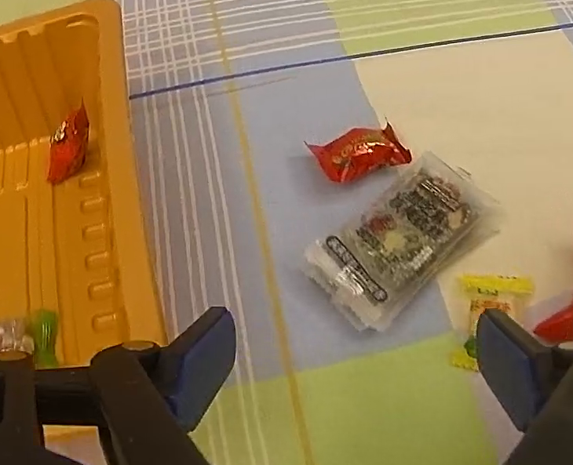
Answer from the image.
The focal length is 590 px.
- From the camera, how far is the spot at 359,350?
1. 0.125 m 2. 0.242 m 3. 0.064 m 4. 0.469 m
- 2.
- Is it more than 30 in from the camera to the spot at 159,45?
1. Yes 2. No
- 2.
